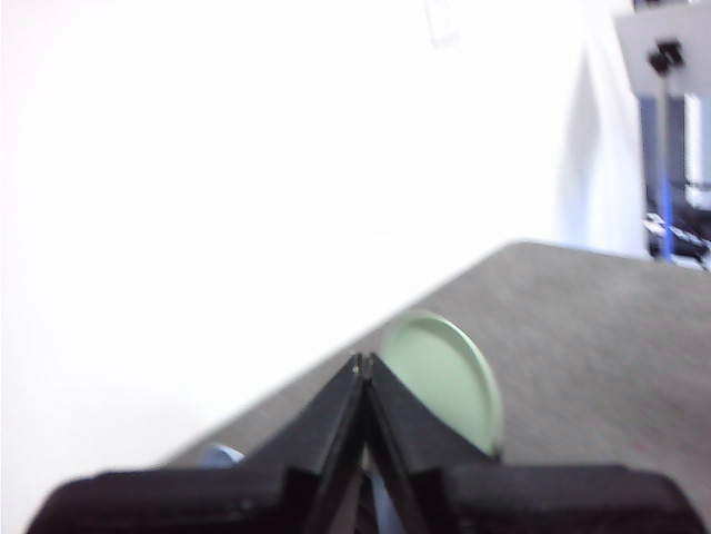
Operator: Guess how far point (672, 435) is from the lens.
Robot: 617mm
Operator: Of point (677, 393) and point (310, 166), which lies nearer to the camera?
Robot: point (677, 393)
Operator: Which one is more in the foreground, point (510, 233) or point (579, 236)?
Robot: point (510, 233)
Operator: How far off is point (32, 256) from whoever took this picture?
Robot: 661mm
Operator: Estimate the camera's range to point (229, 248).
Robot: 825mm
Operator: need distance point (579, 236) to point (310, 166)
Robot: 925mm
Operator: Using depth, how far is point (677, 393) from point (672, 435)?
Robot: 80mm
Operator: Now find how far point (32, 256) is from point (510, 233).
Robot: 1010mm
